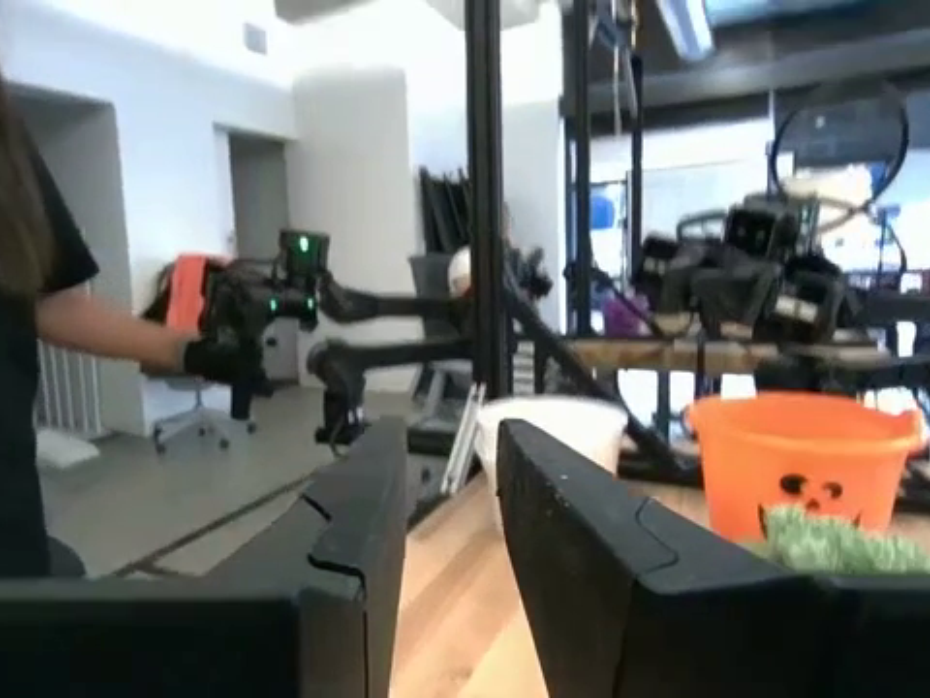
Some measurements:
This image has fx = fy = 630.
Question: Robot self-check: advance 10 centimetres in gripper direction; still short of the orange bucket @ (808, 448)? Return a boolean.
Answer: True

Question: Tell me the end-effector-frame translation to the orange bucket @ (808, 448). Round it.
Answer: Right: 27 centimetres, down: 17 centimetres and forward: 30 centimetres.

